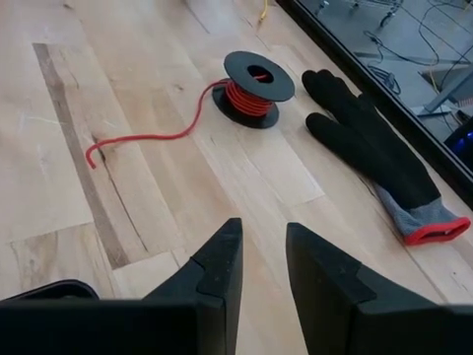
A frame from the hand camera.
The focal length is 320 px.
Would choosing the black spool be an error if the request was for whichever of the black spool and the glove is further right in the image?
Yes.

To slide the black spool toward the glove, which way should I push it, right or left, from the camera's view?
Right.

